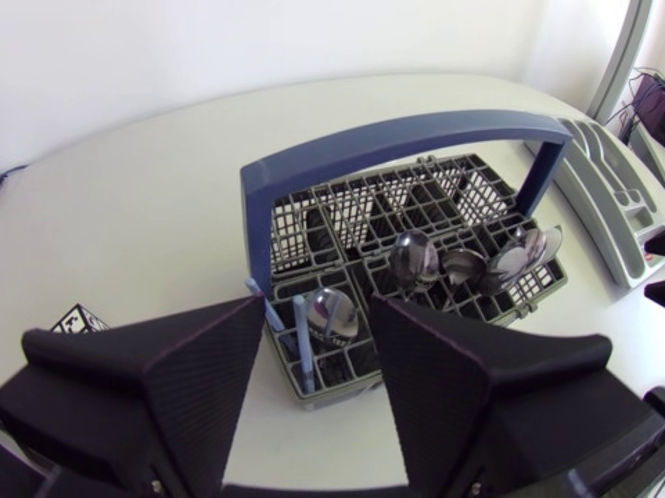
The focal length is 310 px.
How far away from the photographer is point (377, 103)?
1.711ft

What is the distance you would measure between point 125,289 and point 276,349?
243 millimetres

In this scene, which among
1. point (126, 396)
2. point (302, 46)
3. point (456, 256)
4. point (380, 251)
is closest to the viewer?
point (126, 396)

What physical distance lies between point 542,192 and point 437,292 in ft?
0.393

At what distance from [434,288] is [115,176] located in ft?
1.546

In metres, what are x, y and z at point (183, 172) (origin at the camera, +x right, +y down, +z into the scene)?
(-0.213, -0.108, 0.404)

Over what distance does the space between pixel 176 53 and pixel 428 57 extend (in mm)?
543

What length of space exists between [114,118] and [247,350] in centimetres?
61.3

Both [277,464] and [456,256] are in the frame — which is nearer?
[456,256]

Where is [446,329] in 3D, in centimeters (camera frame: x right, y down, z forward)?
(2.6, 1.9, 6.7)

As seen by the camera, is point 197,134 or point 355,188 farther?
point 197,134

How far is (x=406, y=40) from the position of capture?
21.85 inches

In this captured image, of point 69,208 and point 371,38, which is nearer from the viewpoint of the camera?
point 69,208

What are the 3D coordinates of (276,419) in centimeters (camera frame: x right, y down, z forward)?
(-4.7, 15.1, 24.3)

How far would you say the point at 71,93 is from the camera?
376 mm

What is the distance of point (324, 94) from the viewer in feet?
1.736

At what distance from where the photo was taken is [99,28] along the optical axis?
0.314m

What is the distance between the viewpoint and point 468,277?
18.2cm

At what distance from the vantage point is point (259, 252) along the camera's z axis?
14.2cm

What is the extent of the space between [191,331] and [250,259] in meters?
0.086

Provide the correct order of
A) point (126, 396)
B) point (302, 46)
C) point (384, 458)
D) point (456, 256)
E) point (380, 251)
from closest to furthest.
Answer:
point (126, 396)
point (456, 256)
point (380, 251)
point (384, 458)
point (302, 46)

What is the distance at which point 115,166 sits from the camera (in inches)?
16.10

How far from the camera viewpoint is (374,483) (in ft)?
0.702
